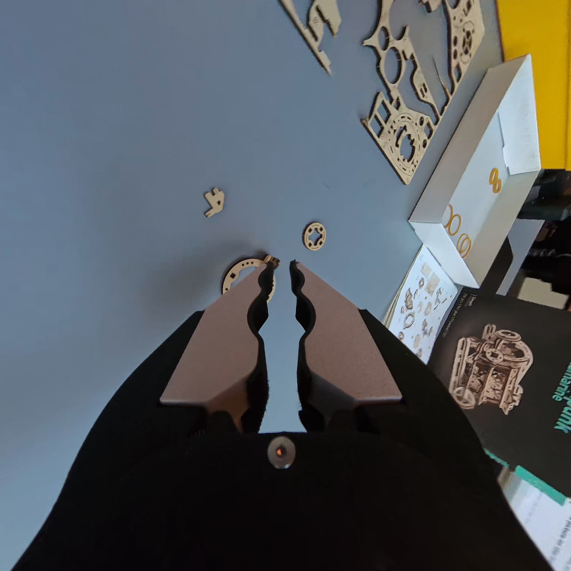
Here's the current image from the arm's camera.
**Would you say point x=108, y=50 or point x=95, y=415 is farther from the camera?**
point x=95, y=415

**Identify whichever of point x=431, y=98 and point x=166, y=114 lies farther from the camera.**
point x=431, y=98

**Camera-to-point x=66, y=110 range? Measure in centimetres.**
10 cm

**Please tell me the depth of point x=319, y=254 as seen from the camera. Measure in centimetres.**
20 cm

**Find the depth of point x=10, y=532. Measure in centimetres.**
13 cm

